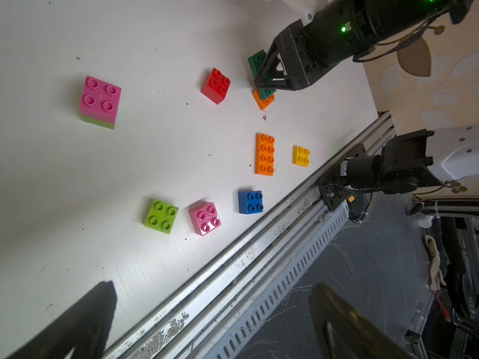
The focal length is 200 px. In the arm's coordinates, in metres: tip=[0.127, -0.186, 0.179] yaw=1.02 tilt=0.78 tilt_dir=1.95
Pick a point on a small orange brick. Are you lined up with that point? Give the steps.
Small orange brick: at (264, 141)
Spot straight below the gripper: (141, 241)
Error right in the picture ≈ 0.186 m
Error up in the picture ≈ 0.137 m
Picture right, in the arm's axes = (cos(yaw), sin(yaw)) = (cos(1.02), sin(1.02)) = (0.523, 0.852)
Picture up, in the arm's axes = (-sin(yaw), cos(yaw)) = (-0.852, 0.523)
Move = error right × picture right + error up × picture up = 0.186 × (0.523, 0.852) + 0.137 × (-0.852, 0.523) = (-0.019, 0.230) m
Target = tip + move = (0.127, -0.186) + (-0.019, 0.230) = (0.108, 0.044) m
Distance to move = √((-0.019)² + 0.230²) = 0.231 m
Lined up (within 0.02 m)? 0.231 ≥ 0.02, so no
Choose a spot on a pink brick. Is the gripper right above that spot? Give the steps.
Pink brick: at (100, 94)
Spot straight below the gripper: (141, 241)
Error right in the picture ≈ -0.051 m
Error up in the picture ≈ 0.141 m
Picture right, in the arm's axes = (cos(yaw), sin(yaw)) = (cos(1.02), sin(1.02)) = (0.523, 0.852)
Picture up, in the arm's axes = (-sin(yaw), cos(yaw)) = (-0.852, 0.523)
Move = error right × picture right + error up × picture up = -0.051 × (0.523, 0.852) + 0.141 × (-0.852, 0.523) = (-0.147, 0.030) m
Target = tip + move = (0.127, -0.186) + (-0.147, 0.030) = (-0.020, -0.156) m
Distance to move = √((-0.147)² + 0.030²) = 0.150 m
Lined up (within 0.02 m)? 0.150 ≥ 0.02, so no
